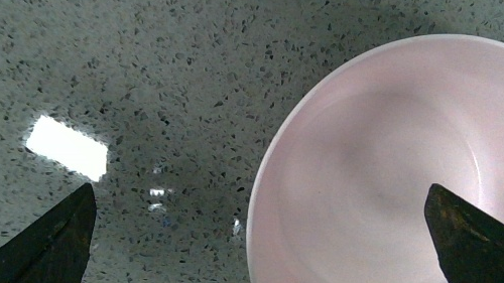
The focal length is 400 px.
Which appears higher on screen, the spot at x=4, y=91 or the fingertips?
The spot at x=4, y=91
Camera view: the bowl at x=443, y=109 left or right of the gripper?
Right
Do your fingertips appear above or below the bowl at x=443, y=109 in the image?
Below
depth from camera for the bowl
15.3 centimetres
